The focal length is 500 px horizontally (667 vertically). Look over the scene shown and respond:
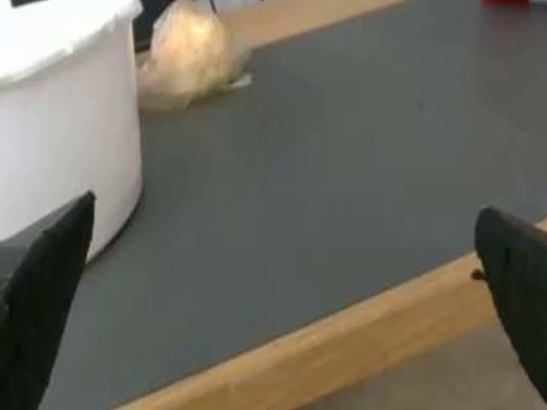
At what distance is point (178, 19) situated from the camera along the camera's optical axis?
0.453 m

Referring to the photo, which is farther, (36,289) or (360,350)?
(360,350)

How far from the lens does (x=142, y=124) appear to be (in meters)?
0.438

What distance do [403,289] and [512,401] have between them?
115.1cm

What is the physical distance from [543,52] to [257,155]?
239 millimetres

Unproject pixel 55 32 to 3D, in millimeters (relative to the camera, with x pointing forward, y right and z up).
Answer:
(365, -161, 96)

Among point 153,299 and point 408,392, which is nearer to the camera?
point 153,299

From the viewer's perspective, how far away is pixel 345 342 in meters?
0.219

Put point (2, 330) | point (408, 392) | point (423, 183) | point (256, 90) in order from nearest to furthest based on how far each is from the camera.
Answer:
point (2, 330)
point (423, 183)
point (256, 90)
point (408, 392)

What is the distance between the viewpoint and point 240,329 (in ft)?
0.724

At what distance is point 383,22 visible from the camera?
22.34 inches

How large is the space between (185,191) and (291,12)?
16.47 inches

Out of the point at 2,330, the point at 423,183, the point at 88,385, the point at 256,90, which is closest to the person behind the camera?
the point at 2,330

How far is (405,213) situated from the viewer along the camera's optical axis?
0.270 m

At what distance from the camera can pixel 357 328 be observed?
218 millimetres

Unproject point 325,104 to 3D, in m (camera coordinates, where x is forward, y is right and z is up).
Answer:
(0.405, 0.041, 0.060)

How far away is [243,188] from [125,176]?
0.075 metres

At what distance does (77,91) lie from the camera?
9.19 inches

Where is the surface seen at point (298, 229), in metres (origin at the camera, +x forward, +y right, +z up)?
(0.273, 0.013, -0.010)

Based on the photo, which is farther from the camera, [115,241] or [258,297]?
[115,241]

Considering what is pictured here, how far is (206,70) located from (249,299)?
24.9 cm

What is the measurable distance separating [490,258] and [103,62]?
0.196 meters

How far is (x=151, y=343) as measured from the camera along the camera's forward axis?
222 millimetres
